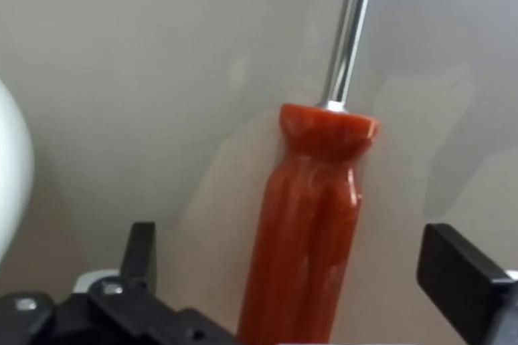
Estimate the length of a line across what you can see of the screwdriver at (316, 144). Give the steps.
Actual size ≈ 2.3 cm
Endpoints: (284, 138), (362, 154)
Size in the image = sqrt((362 - 284)^2 + (154 - 138)^2) = 80 px
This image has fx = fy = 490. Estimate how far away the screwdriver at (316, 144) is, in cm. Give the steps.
Distance from the camera = focal length * actual size / size in the image = 490 * 2.3 / 80 = 14.1 cm
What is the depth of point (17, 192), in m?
0.13
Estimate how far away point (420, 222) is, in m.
0.18
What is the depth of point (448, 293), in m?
0.14
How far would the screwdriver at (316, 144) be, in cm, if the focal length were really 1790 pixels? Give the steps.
Distance from the camera = focal length * actual size / size in the image = 1790 * 2.3 / 80 = 51.5 cm
